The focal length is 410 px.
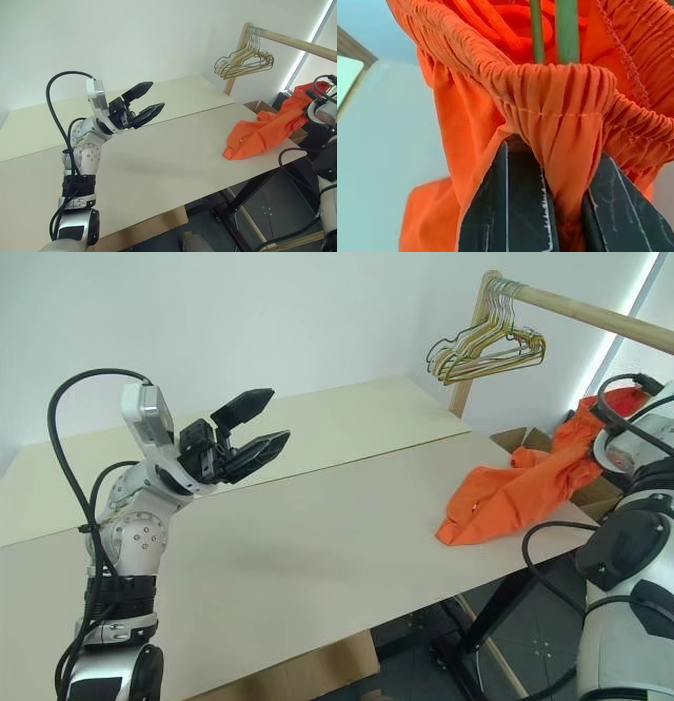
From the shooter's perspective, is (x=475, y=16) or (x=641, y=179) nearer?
(x=641, y=179)

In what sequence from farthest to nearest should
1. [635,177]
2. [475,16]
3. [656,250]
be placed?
[475,16] → [635,177] → [656,250]

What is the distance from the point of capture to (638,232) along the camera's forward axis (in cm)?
6.2

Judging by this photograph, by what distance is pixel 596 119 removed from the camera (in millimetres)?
67

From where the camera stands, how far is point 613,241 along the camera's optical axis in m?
0.06

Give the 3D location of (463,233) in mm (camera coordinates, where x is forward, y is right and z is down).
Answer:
(62, -6, 16)

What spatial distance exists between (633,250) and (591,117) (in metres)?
0.02

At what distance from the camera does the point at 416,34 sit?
111 millimetres

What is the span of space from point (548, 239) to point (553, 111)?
20 mm

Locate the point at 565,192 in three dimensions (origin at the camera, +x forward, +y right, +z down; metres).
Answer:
(0.068, 0.010, 0.011)

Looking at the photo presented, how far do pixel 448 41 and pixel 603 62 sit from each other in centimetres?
4.9

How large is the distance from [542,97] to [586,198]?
0.059ft

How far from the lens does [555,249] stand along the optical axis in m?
0.06

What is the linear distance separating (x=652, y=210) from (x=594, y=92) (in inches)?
0.83

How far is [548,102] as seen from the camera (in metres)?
0.06

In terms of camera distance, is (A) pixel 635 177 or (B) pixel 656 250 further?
(A) pixel 635 177

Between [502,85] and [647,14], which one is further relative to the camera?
[647,14]

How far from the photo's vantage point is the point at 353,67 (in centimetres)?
53.1

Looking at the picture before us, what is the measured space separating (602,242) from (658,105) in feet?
0.19

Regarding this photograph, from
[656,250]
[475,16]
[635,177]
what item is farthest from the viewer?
[475,16]

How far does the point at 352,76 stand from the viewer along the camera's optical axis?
0.52 meters

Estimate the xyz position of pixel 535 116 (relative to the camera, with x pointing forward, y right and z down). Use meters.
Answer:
(0.066, 0.005, -0.002)

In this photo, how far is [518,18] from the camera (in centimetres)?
14.4
